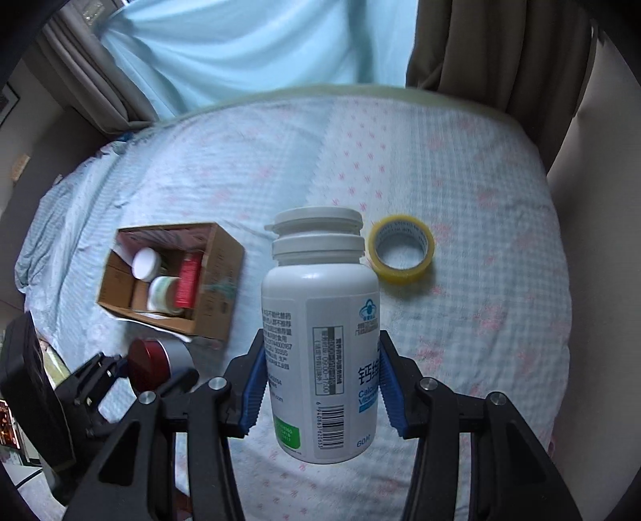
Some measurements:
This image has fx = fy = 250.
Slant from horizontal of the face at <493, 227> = 0°
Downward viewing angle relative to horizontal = 66°
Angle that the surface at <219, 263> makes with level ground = 90°
